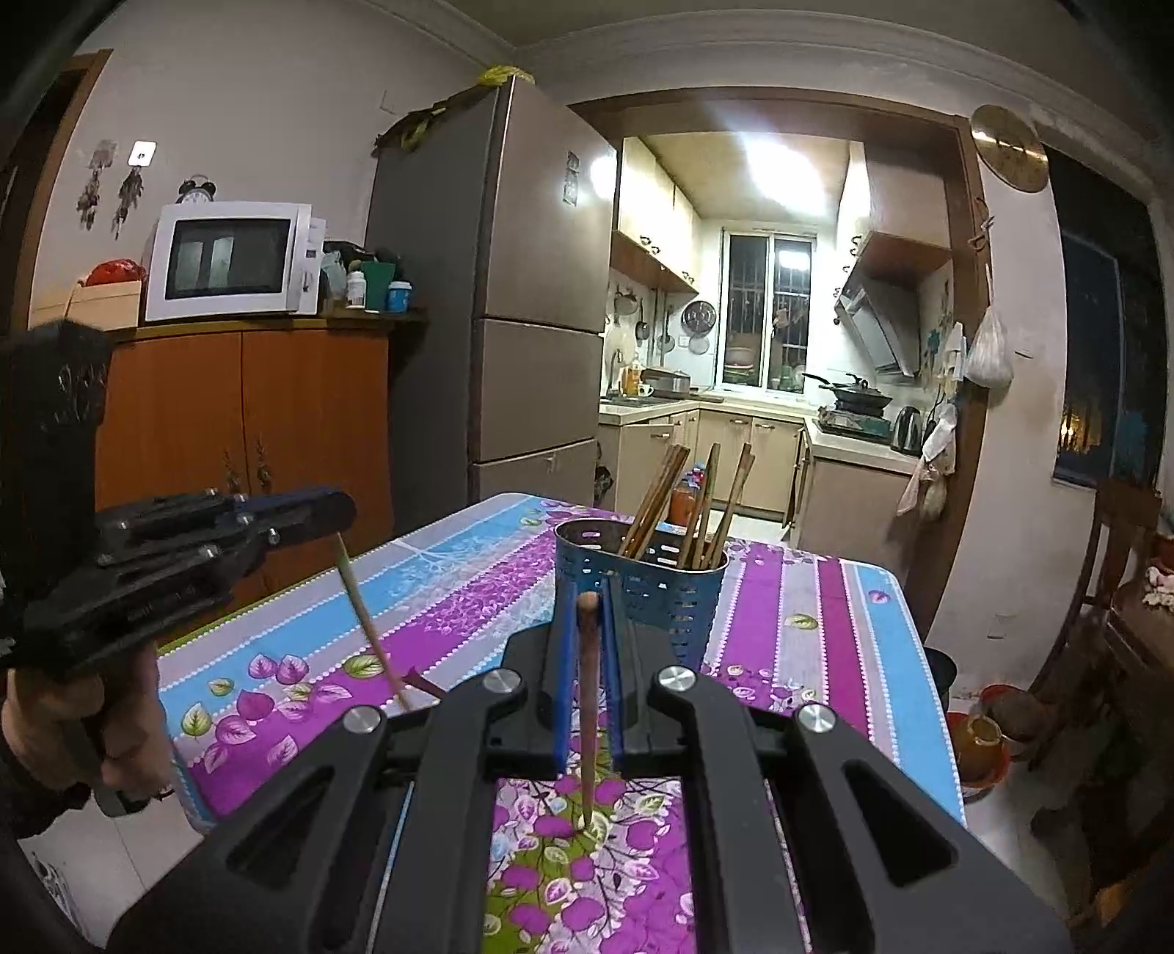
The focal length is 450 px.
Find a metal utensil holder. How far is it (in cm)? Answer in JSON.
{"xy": [666, 597], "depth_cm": 34.2}
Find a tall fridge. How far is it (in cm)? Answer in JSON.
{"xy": [495, 220], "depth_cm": 90.3}
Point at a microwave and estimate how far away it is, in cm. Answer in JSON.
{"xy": [234, 263], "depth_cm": 59.0}
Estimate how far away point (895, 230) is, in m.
1.206
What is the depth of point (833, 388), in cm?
204.6
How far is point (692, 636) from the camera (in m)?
0.353
